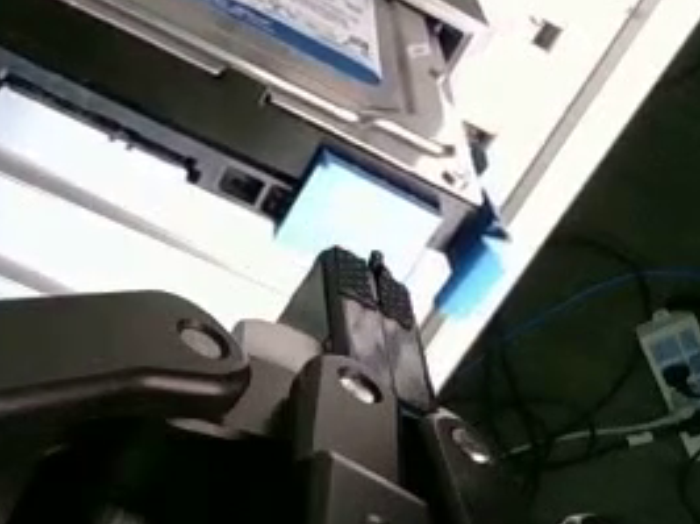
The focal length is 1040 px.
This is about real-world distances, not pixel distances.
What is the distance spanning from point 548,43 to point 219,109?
0.185 metres

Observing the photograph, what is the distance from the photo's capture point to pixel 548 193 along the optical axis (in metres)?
0.373

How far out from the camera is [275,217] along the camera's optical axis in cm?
20.5

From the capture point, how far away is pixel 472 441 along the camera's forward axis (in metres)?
0.129

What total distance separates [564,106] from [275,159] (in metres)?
0.186

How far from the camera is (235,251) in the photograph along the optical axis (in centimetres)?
38.2

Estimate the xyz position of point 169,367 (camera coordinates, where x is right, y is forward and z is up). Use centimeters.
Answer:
(-1.9, 10.6, -1.1)

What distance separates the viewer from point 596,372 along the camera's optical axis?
55.53 inches

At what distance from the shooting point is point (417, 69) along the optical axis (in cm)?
25.3

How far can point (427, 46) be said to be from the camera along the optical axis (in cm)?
27.4

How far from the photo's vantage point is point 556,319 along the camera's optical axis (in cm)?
137.5

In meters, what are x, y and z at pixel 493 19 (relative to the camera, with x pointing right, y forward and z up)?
(0.044, 0.342, 0.075)

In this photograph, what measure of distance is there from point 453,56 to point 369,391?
7.64 inches

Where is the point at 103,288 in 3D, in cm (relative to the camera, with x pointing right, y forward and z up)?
(-9.3, 38.8, -1.0)

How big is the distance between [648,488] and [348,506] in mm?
1494

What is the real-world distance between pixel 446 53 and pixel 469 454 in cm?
19.8

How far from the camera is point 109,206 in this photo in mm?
372
